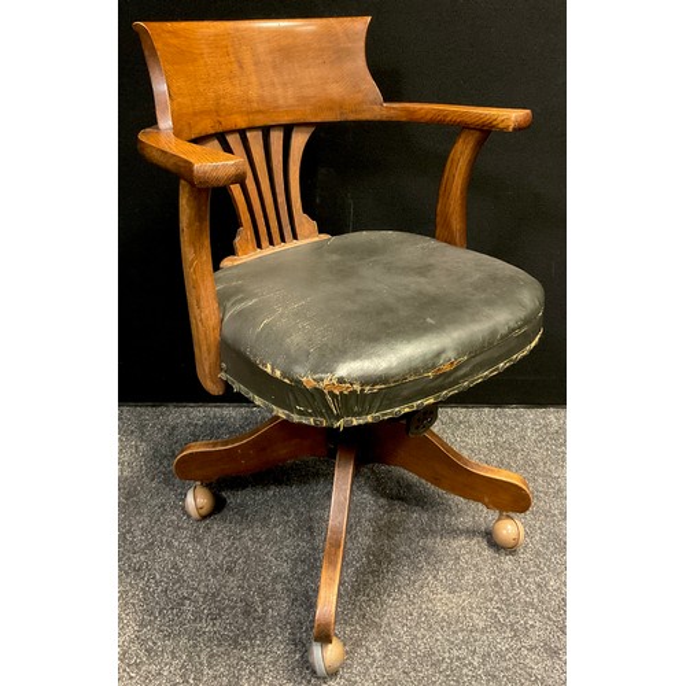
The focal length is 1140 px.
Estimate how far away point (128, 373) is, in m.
2.228
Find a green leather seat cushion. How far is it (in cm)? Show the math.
Location: (369, 324)
Edge pixels: (221, 338), (542, 308)
Size in pixels = sqrt((542 - 221)^2 + (338 - 308)^2) = 322 px
True size ≈ 42.3 cm
Depth = focal length * true size / size in pixels = 1140 * 42.3 / 322 = 149.8 cm
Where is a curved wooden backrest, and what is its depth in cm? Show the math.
Location: (257, 72)
Edge pixels: (152, 74), (367, 69)
Size in pixels = sqrt((367 - 152)^2 + (74 - 69)^2) = 215 px
True size ≈ 32.8 cm
Depth = focal length * true size / size in pixels = 1140 * 32.8 / 215 = 173.9 cm
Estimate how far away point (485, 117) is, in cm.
168.3
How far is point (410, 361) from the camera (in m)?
1.429
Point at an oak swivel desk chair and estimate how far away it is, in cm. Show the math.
Location: (316, 286)
Edge pixels: (233, 22), (343, 653)
Size in pixels = sqrt((343 - 233)^2 + (653 - 22)^2) = 641 px
True size ≈ 91.1 cm
Depth = focal length * true size / size in pixels = 1140 * 91.1 / 641 = 162.0 cm
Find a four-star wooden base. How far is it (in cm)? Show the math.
Location: (347, 457)
Edge pixels: (174, 471), (528, 495)
Size in pixels = sqrt((528 - 174)^2 + (495 - 471)^2) = 355 px
True size ≈ 55.8 cm
Depth = focal length * true size / size in pixels = 1140 * 55.8 / 355 = 179.2 cm
